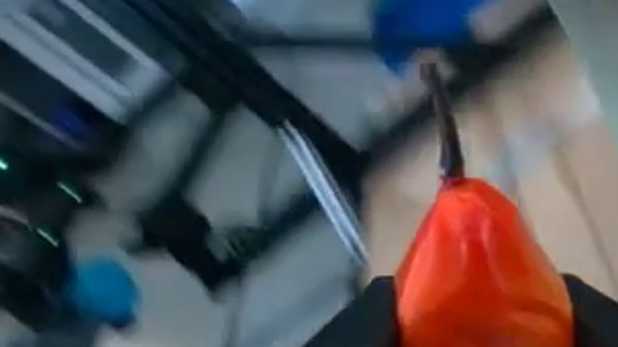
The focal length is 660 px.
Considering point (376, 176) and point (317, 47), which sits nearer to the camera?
point (317, 47)

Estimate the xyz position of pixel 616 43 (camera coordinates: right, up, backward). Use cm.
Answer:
(14.7, 6.2, -29.6)

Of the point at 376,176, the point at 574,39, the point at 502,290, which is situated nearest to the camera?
the point at 502,290

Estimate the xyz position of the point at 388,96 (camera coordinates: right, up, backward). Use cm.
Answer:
(10.5, 9.9, -84.6)

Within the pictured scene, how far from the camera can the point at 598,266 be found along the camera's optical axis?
42.0 centimetres

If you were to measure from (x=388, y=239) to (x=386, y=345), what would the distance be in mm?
585

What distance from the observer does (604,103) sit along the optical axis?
28.0 cm

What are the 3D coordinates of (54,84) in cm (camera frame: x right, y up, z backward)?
(-177.4, 62.6, -497.7)

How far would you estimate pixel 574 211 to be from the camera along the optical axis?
0.47m

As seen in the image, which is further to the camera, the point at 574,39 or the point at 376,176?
the point at 376,176

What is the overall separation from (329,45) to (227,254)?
336mm

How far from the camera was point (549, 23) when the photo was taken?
634mm

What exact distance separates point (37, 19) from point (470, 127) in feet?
15.71

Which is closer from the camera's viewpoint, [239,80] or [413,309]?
[413,309]

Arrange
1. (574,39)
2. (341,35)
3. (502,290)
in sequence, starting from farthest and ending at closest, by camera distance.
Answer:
(341,35), (574,39), (502,290)

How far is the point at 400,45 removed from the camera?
665mm

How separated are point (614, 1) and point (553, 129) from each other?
0.24 m

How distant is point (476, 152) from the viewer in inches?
24.72

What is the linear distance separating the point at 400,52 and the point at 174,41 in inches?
8.84

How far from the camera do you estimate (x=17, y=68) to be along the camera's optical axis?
489.0 cm

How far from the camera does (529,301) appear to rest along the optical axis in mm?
84

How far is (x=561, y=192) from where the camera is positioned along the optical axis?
1.623 ft

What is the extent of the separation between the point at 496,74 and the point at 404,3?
1.95 m
